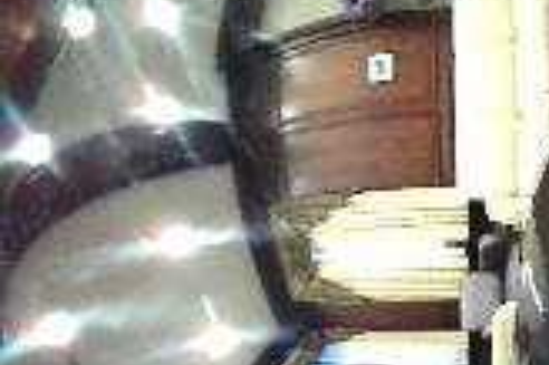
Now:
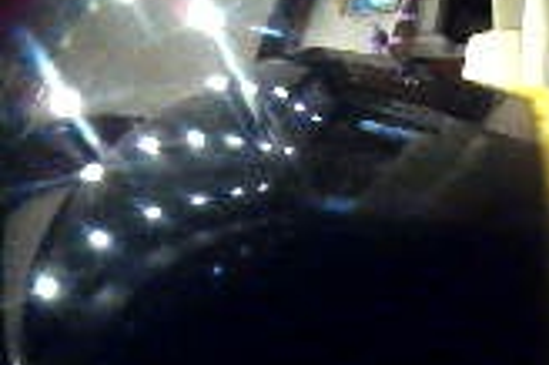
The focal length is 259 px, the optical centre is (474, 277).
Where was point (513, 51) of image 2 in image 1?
[502, 5]
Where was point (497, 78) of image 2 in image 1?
[491, 32]
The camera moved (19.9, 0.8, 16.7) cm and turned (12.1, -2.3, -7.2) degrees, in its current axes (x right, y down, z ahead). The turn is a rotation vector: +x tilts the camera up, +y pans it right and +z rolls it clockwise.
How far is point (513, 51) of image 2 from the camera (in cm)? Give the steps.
Match in image 1: (502, 5)
Lens distortion: too large to triangulate
Estimated depth ≈ 130.8 cm
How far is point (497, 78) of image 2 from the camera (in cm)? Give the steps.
Match in image 1: (491, 32)
Lens distortion: too large to triangulate
Estimated depth ≈ 138.2 cm
